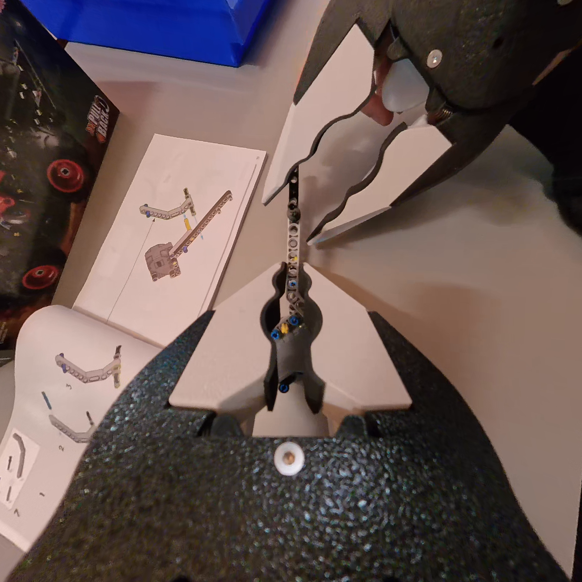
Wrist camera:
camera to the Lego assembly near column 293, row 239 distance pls 14.7 cm
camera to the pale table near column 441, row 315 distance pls 18.2 cm
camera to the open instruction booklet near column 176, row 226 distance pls 22.9 cm
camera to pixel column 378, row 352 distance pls 7.9 cm
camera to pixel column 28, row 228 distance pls 20.7 cm
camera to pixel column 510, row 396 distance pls 16.4 cm
